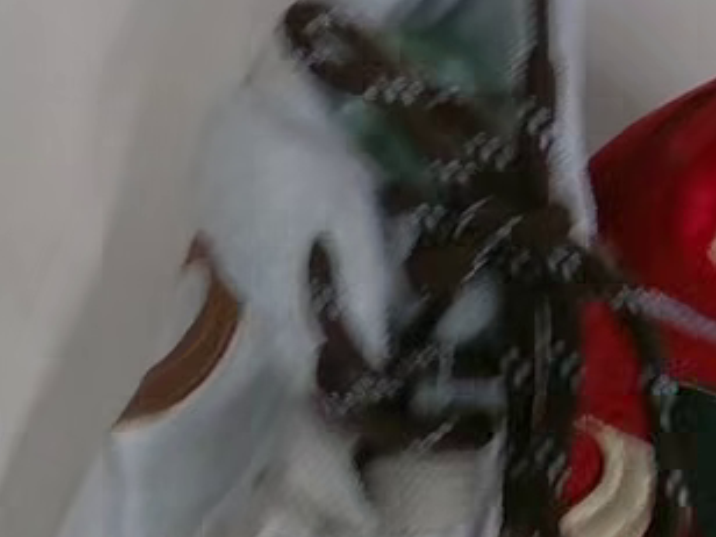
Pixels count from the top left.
How much further from the lens than the surface at (319, 212) is the surface at (84, 47)? Use centimetres. Answer: 4.5
What is the distance between the camera and the surface at (389, 477)? Use centimetres. Answer: 12.0
The surface at (187, 454) is how far from the camera? Use centimetres. Answer: 12.4
How far is the surface at (319, 212) away from the surface at (84, 47)? Use centimetres. Answer: 7.3
Is the surface at (124, 498) more distant from the camera than 24 centimeters? Return a boolean. Answer: false
